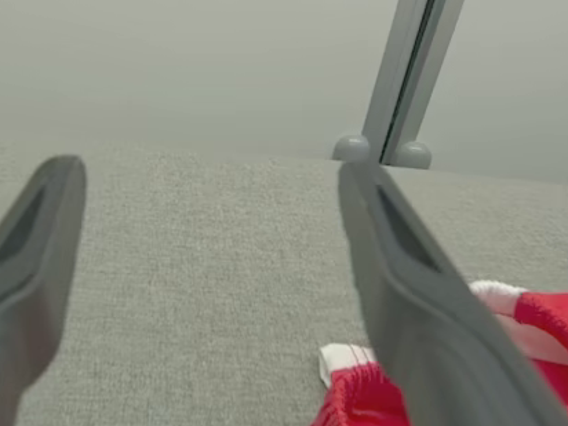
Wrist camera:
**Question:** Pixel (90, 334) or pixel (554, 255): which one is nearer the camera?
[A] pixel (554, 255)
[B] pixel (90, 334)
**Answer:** B

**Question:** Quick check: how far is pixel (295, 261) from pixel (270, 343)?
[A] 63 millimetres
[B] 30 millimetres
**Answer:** A

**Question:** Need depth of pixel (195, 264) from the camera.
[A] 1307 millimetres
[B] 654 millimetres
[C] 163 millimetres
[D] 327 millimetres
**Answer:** D

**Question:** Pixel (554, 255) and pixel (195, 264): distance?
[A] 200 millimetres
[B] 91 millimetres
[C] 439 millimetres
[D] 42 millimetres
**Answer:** A

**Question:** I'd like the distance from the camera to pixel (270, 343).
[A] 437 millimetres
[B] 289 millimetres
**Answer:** B

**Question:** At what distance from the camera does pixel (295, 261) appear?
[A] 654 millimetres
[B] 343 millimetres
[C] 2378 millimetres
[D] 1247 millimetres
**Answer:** B

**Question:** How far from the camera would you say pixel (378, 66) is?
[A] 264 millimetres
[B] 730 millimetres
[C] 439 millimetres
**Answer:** B

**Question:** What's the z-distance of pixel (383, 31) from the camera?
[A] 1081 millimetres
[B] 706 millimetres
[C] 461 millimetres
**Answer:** B

